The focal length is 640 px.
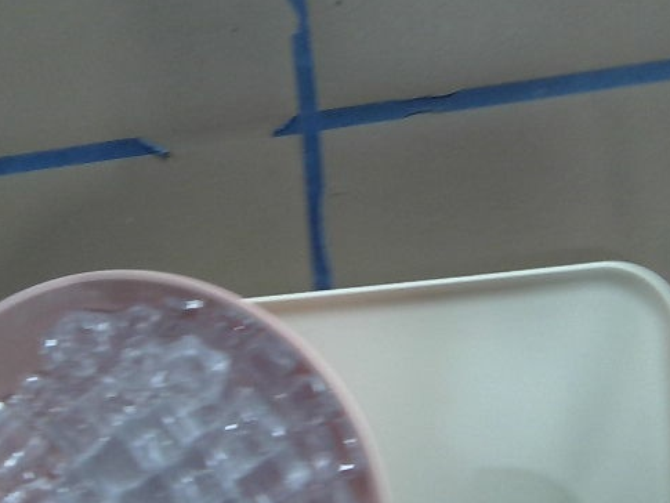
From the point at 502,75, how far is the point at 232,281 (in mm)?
171

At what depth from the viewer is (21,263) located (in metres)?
0.346

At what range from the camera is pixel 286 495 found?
27.0 centimetres

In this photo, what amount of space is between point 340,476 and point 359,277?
0.100 meters

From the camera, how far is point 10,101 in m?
0.345

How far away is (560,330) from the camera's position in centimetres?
31.1

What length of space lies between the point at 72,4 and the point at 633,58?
0.950 feet

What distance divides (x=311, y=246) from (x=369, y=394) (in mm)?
80

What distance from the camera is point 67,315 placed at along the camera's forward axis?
0.270 m

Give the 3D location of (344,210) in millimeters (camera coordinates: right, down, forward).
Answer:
(5, -21, 326)

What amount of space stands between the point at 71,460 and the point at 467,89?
0.833ft

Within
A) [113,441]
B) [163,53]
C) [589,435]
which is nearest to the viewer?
[113,441]

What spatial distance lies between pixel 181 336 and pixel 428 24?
0.194 meters

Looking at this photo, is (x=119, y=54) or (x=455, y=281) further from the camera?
(x=119, y=54)

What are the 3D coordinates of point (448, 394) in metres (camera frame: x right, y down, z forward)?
(0.056, 0.071, 0.317)

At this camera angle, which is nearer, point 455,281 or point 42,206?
point 455,281

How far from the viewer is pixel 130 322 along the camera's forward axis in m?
0.277

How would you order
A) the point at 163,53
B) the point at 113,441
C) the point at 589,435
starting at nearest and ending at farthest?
1. the point at 113,441
2. the point at 589,435
3. the point at 163,53

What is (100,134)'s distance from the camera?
0.340m

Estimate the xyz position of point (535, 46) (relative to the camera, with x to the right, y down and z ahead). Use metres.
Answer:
(0.098, -0.101, 0.314)

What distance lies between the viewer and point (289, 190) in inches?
12.96

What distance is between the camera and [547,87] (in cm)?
31.4

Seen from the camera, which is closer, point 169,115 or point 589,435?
point 589,435
